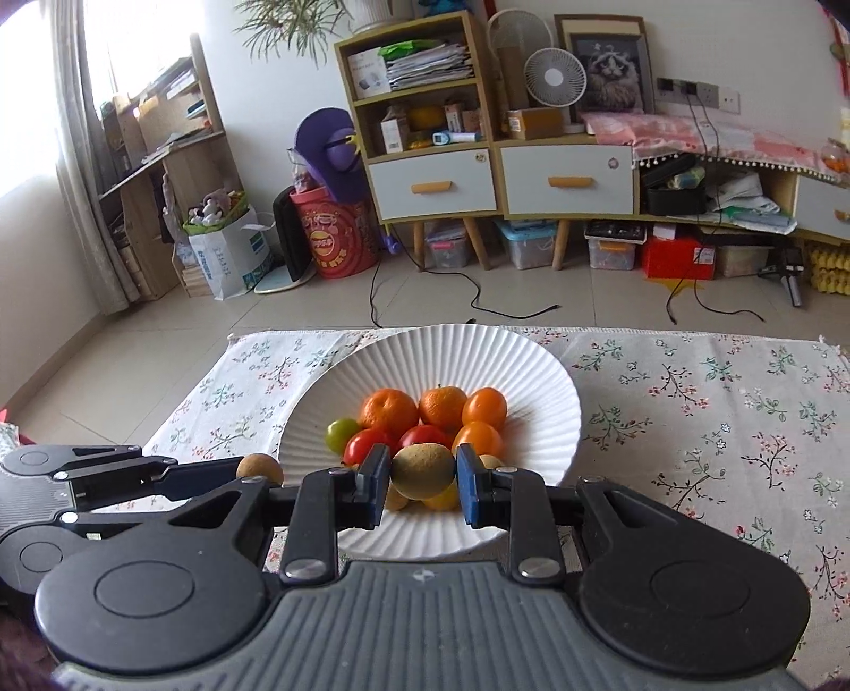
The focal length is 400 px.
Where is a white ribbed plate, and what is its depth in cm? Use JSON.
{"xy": [467, 356], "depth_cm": 31.9}
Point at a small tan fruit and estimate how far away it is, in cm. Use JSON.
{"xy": [423, 469], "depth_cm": 13.4}
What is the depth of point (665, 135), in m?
0.757
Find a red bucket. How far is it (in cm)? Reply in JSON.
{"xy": [338, 229], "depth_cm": 128.2}
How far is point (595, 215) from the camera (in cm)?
95.9
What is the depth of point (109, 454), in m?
0.152
